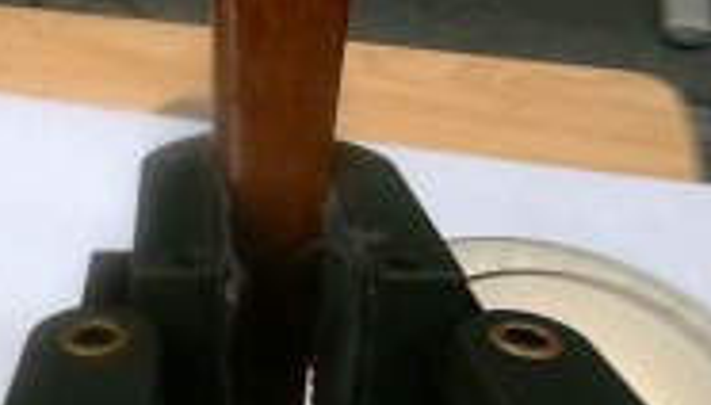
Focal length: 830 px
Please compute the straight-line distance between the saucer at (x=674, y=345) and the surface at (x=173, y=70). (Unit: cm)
28.9 cm
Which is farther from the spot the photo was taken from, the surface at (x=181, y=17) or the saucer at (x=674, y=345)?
It's the surface at (x=181, y=17).
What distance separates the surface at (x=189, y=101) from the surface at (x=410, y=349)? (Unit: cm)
Around 39.6 cm, point to point.
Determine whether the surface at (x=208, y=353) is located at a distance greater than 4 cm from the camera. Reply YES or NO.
YES
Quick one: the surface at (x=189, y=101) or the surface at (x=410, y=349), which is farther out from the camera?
The surface at (x=189, y=101) lies farther out.
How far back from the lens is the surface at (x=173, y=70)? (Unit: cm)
47.2 cm, roughly.
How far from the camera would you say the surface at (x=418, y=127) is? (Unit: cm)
Looks like 45.5 cm.
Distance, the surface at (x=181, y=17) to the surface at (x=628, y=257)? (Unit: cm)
About 120.9 cm apart.
